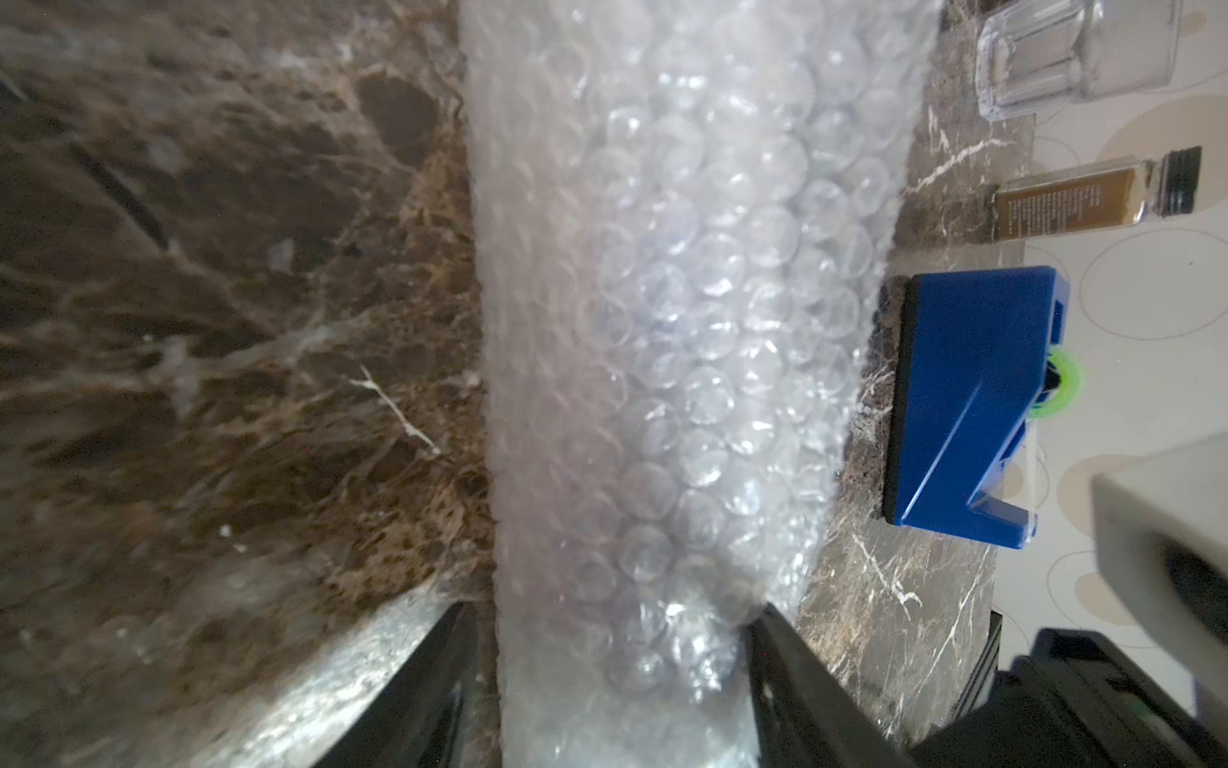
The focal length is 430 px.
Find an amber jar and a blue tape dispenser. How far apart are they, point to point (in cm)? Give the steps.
Amber jar: pixel (1076, 200), depth ≈ 32.9 cm
Blue tape dispenser: pixel (964, 398), depth ≈ 24.8 cm
Difference in the image plane ≈ 20.8 cm
Depth difference = 32.9 - 24.8 = 8.1 cm
Straight-line distance = √(difference in the image plane² + depth difference²) = √(20.8² + 8.1²) = 22.3 cm
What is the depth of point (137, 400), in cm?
7.3
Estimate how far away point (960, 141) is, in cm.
31.0
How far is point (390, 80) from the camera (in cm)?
9.1
